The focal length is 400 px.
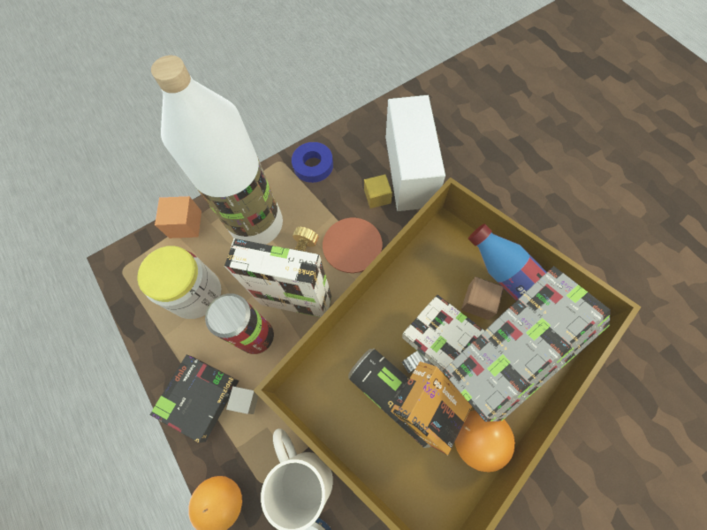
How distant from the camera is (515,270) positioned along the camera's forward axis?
517mm

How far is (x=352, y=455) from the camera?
525 millimetres

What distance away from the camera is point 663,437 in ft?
1.715

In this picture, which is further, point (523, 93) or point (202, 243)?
point (523, 93)

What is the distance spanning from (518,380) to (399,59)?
6.147ft

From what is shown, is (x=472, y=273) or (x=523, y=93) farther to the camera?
(x=523, y=93)

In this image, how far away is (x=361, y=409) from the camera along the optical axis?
1.787 ft

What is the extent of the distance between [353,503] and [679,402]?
1.492 feet

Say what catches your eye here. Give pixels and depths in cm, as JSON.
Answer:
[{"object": "cube", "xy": [482, 298], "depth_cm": 55.2}, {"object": "block", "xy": [377, 191], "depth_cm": 62.9}, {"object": "can", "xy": [239, 323], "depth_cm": 45.9}]

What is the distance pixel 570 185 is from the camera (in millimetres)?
662

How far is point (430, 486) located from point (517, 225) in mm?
364

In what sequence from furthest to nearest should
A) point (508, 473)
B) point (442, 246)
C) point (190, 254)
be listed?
1. point (442, 246)
2. point (190, 254)
3. point (508, 473)

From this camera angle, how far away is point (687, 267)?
60.5 centimetres

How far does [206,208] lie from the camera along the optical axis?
0.670m

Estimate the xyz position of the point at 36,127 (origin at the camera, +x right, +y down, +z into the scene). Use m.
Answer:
(-1.462, -0.634, 1.845)

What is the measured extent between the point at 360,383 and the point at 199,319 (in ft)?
0.869

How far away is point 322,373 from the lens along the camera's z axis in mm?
564

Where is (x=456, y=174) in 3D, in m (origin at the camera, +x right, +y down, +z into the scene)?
(0.174, -0.153, 0.677)
